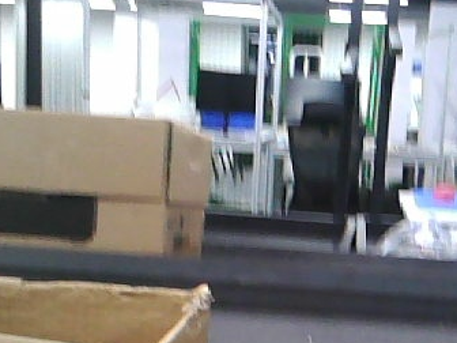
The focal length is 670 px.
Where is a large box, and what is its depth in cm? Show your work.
Position in the image: (80, 181)
Endpoints: (39, 243), (48, 114)
Span in the image = sqrt((48 - 39)**2 + (243 - 114)**2) = 129 px
Actual span ~ 22.1 cm
Depth = focal length * actual span / span in the image = 670 * 22.1 / 129 = 114.8 cm
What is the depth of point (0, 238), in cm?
115.4
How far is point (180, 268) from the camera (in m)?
1.104
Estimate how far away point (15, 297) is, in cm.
52.9
